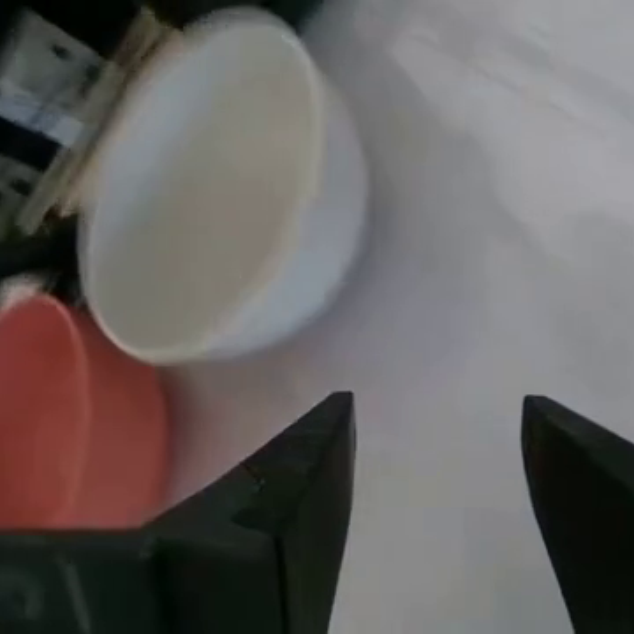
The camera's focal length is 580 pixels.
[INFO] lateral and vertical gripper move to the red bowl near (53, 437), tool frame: 21.4 cm left, then 13.3 cm down
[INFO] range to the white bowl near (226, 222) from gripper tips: 28.5 cm
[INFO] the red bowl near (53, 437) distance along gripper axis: 20.4 cm
